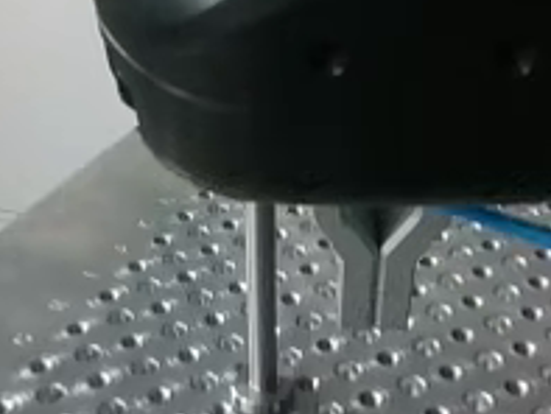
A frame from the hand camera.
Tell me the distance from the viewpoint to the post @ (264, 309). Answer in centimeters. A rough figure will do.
23 cm.
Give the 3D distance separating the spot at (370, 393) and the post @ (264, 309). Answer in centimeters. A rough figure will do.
5 cm.
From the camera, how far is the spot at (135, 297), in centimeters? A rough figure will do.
30 cm.
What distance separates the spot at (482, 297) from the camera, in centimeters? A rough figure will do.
29 cm.
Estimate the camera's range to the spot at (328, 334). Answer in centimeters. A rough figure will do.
28 cm.
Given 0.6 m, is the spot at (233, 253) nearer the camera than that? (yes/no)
Yes.
